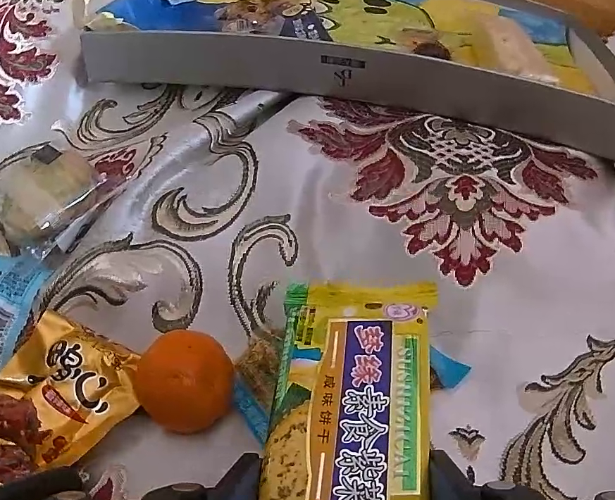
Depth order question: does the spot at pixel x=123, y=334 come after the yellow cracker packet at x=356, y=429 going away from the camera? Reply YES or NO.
YES
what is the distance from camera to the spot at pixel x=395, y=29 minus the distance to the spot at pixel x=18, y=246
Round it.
6 inches
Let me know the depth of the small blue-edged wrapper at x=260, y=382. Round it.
8 inches
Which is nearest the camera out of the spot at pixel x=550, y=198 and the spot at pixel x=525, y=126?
The spot at pixel x=550, y=198
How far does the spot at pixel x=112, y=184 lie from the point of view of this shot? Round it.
9 inches
